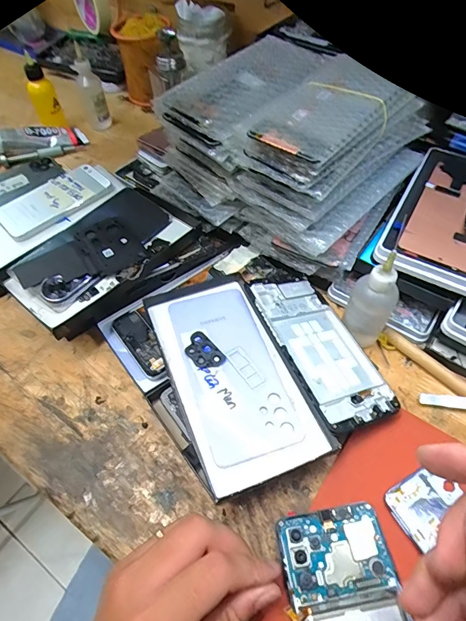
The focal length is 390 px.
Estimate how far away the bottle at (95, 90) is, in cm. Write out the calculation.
Endpoints: (73, 41), (104, 130)
True size ≈ 13.3 cm
Apparent size = sqrt((104 - 73)^2 + (130 - 41)^2) = 94 px
Distance = focal length * true size / apparent size = 390 * 13.3 / 94 = 55.2 cm
